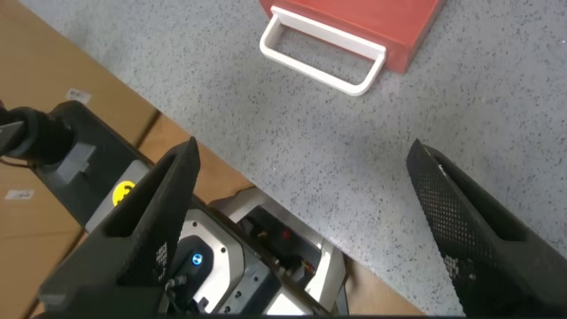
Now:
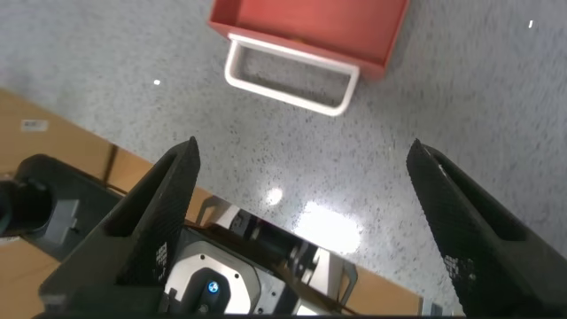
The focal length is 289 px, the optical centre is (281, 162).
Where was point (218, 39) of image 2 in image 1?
[261, 18]
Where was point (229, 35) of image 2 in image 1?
[272, 7]
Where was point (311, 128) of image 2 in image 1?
[329, 109]
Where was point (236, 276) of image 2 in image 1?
[223, 250]
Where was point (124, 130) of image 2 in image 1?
[156, 86]
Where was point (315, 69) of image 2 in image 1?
[344, 56]
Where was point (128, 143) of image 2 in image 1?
[155, 99]
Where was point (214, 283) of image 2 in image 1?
[199, 255]
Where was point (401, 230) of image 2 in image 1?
[402, 226]
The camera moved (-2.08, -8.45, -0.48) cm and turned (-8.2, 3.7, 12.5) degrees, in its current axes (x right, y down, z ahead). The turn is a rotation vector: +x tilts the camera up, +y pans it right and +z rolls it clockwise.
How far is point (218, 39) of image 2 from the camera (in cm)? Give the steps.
Same point in image 1: (261, 18)
Lens distortion: small
Corrected for the turn = (261, 18) rotated by (8.2, -3.7, -12.5) degrees = (201, -29)
Parallax in y = -29 − 39 = -68 px
Pixels from centre = -29 − 162 = -191 px
Depth = (focal length × move down − pixels from centre × move ahead) ÷ parallax = (289 × (-8.45) − (-191) × (-0.48)) ÷ (-68) = (-2442.05 − 91.68) ÷ (-68) = -2533.73 ÷ (-68) = 37.3 cm
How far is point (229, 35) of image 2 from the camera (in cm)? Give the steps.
Same point in image 1: (272, 7)
Lens distortion: small
Corrected for the turn = (272, 7) rotated by (8.2, -3.7, -12.5) degrees = (210, -44)
Parallax in y = -44 − 35 = -79 px
Pixels from centre = -44 − 162 = -206 px
Depth = (focal length × move down − pixels from centre × move ahead) ÷ parallax = (289 × (-8.45) − (-206) × (-0.48)) ÷ (-79) = (-2442.05 − 98.88) ÷ (-79) = -2540.93 ÷ (-79) = 32.2 cm
